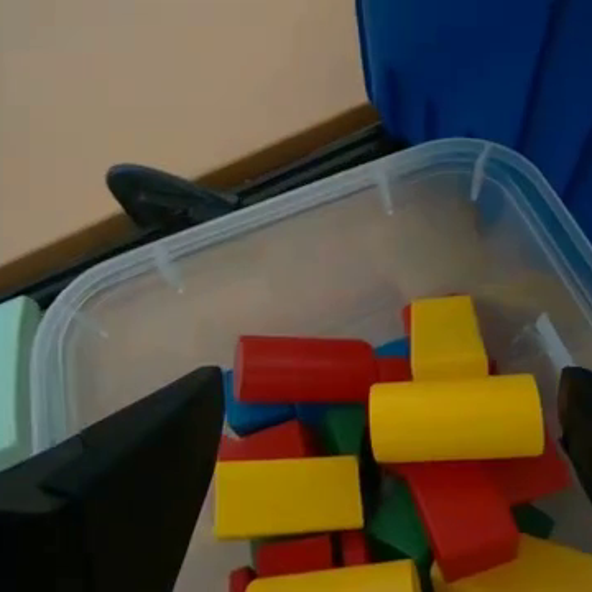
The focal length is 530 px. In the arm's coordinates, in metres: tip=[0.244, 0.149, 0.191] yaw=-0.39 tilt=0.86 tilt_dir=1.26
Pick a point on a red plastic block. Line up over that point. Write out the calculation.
Red plastic block: at (296, 556)
Where the gripper would land: (403, 486)
Error right in the image ≈ -0.042 m
Error up in the image ≈ -0.023 m
Image right, in the arm's axes = (cos(yaw), sin(yaw)) = (cos(-0.39), sin(-0.39)) = (0.925, -0.380)
Image up, in the arm's axes = (-sin(yaw), cos(yaw)) = (0.380, 0.925)
Move = error right × image right + error up × image up = -0.042 × (0.925, -0.380) + (-0.023) × (0.380, 0.925) = (-0.048, -0.005) m
New position = tip + move = (0.244, 0.149) + (-0.048, -0.005) = (0.196, 0.144) m
Length of the move = √((-0.048)² + (-0.005)²) = 0.048 m
Lined up before moving (within 0.02 m)? 0.048 ≥ 0.02, so no
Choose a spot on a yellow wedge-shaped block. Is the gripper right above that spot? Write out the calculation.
Yellow wedge-shaped block: at (449, 356)
Where the gripper would land: (403, 486)
Error right in the image ≈ 0.021 m
Error up in the image ≈ 0.047 m
Image right, in the arm's axes = (cos(yaw), sin(yaw)) = (cos(-0.39), sin(-0.39)) = (0.925, -0.380)
Image up, in the arm's axes = (-sin(yaw), cos(yaw)) = (0.380, 0.925)
Move = error right × image right + error up × image up = 0.021 × (0.925, -0.380) + 0.047 × (0.380, 0.925) = (0.037, 0.035) m
New position = tip + move = (0.244, 0.149) + (0.037, 0.035) = (0.281, 0.184) m
Length of the move = √(0.037² + 0.035²) = 0.051 m
Lined up (within 0.02 m)? 0.051 ≥ 0.02, so no
